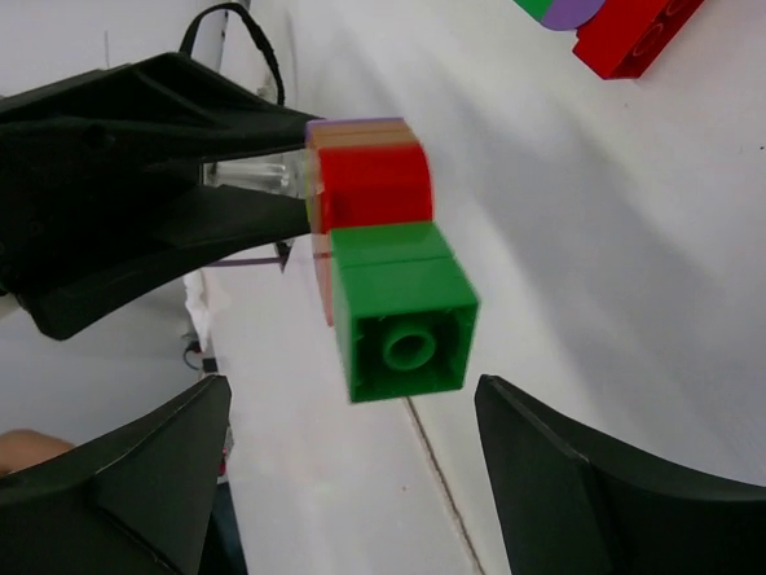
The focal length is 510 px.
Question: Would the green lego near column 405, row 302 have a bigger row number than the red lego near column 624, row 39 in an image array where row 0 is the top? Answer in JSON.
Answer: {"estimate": "yes"}

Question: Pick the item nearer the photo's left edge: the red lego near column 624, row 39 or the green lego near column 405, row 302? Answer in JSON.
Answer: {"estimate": "the green lego"}

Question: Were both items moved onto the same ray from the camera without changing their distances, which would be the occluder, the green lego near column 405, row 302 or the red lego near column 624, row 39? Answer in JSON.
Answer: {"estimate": "the green lego"}

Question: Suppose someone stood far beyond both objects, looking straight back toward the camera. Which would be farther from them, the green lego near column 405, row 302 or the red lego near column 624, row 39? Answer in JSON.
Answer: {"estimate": "the green lego"}

